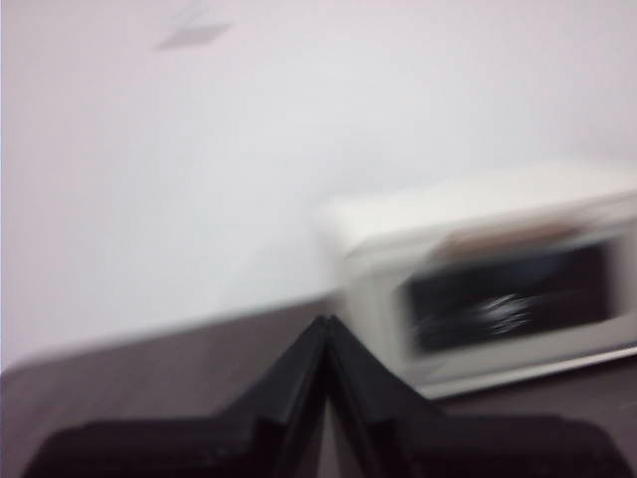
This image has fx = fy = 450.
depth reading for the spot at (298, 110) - 71.7 centimeters
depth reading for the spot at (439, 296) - 43.1 centimeters
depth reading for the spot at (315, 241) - 77.4 centimeters
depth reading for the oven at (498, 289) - 44.0 centimeters
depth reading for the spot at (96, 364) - 68.5 centimeters
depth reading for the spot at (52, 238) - 69.3 centimeters
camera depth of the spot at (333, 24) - 69.9 centimeters
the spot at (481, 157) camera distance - 79.7 centimeters
